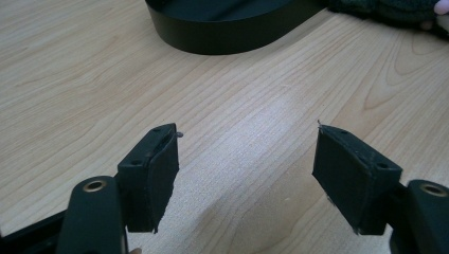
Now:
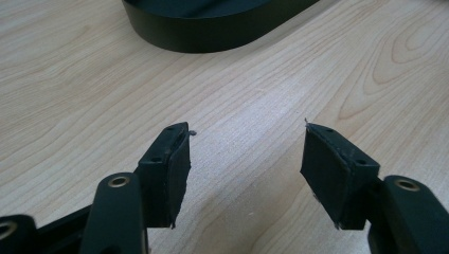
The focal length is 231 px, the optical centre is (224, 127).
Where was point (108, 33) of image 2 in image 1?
[136, 40]
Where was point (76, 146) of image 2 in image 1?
[116, 143]
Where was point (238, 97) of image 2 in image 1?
[265, 93]
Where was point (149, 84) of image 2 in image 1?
[179, 84]
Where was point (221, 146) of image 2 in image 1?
[253, 138]
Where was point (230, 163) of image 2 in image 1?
[262, 153]
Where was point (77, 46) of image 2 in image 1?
[109, 53]
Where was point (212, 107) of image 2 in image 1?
[240, 103]
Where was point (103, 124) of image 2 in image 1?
[138, 122]
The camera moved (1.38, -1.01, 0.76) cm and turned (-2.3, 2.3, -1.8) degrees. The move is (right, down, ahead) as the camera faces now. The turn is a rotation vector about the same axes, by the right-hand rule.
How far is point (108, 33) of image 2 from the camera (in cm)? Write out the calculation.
Same point in image 1: (136, 40)
Lens distortion: small
With the camera's turn undone = (136, 40) rotated by (2.3, -2.3, 1.8) degrees = (127, 25)
Disparity in x = 127 - 108 = 19 px
Pixels from centre = 127 - 224 = -97 px
Depth = (focal length * move right - pixels from centre * move ahead) / disparity = (231 * 1.38 - (-97) * 0.76) / 19 = (318.78 - (-73.72)) / 19 = 392.5 / 19 = 20.7 cm
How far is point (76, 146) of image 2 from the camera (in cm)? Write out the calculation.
Same point in image 1: (116, 143)
Lens distortion: small
With the camera's turn undone = (116, 143) rotated by (2.3, -2.3, 1.8) degrees = (104, 130)
Disparity in x = 104 - 76 = 28 px
Pixels from centre = 104 - 224 = -120 px
Depth = (focal length * move right - pixels from centre * move ahead) / disparity = (231 * 1.38 - (-120) * 0.76) / 28 = (318.78 - (-91.2)) / 28 = 409.98 / 28 = 14.6 cm
